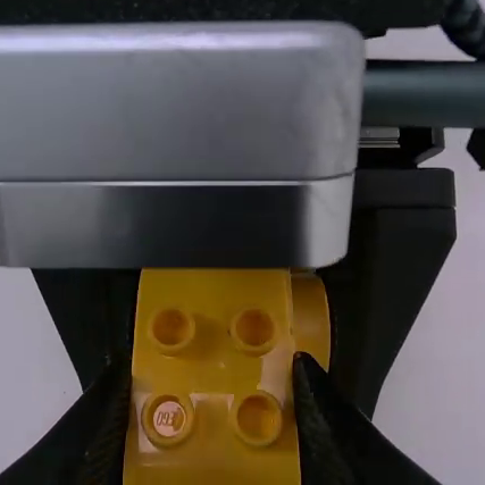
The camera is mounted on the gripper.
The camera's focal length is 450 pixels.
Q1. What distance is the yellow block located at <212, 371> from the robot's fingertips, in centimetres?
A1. The straight-line distance between the gripper tips and the yellow block located at <212, 371> is 1.3 cm.

